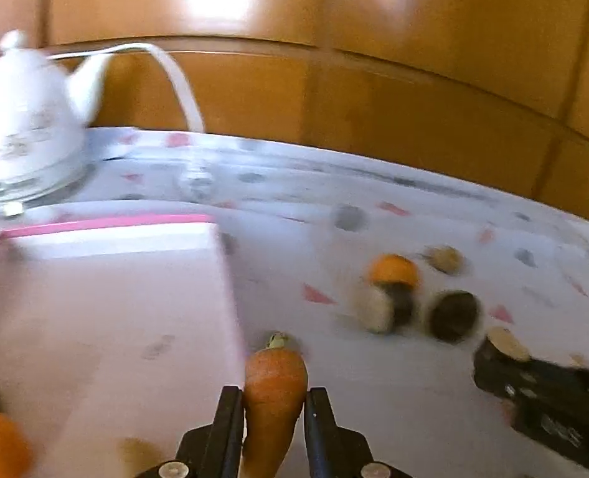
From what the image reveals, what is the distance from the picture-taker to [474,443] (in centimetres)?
19.1

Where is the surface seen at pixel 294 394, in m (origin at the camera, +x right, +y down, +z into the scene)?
(0.000, 0.045, 0.106)

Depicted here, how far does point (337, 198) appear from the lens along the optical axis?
42.9 cm

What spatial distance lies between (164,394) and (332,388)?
0.097m

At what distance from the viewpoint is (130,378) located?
7.49 inches

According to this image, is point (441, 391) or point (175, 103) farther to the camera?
point (175, 103)

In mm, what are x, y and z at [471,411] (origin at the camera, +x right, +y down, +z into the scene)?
(118, 108, 212)

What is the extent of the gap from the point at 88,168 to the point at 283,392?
16.97 inches

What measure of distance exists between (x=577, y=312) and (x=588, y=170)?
32.9 cm

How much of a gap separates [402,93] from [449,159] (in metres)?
0.120

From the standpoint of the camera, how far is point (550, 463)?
18.0 cm

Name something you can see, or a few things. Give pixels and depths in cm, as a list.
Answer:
- small tan fruit (137, 452): 13.7 cm
- orange carrot (271, 411): 10.1 cm
- pink tray (234, 323): 22.5 cm
- white kettle (23, 150): 30.6 cm

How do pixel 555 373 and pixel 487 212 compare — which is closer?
pixel 555 373

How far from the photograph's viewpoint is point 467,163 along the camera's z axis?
20.60 inches

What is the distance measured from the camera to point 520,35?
41.6cm

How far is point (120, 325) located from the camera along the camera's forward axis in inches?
8.75

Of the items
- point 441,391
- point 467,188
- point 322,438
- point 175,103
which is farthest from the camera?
point 467,188

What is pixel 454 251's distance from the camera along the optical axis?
1.148ft
